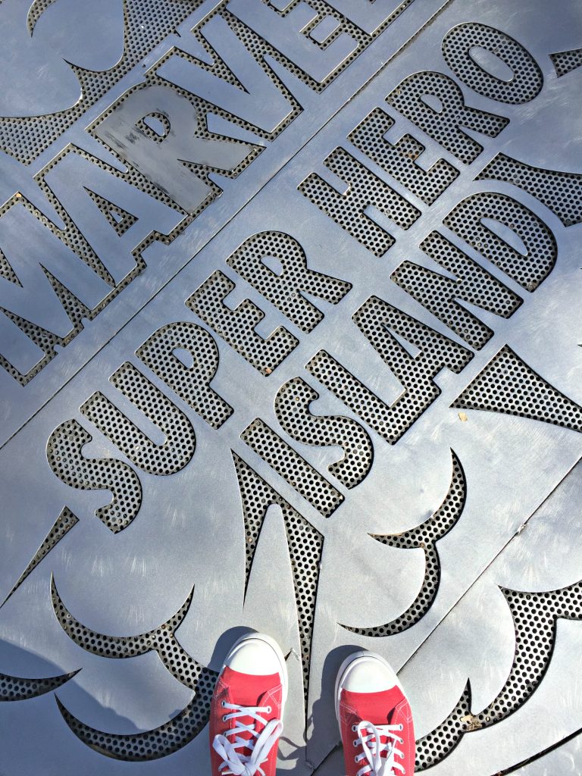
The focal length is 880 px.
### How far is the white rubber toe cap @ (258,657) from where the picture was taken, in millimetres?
1117 millimetres

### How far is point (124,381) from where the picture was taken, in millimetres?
1214 millimetres

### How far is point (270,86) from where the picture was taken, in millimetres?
1296 millimetres

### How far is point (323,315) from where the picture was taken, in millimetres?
1223 millimetres

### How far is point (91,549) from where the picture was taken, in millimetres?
1163 millimetres

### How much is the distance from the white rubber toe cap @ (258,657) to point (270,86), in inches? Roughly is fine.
32 inches

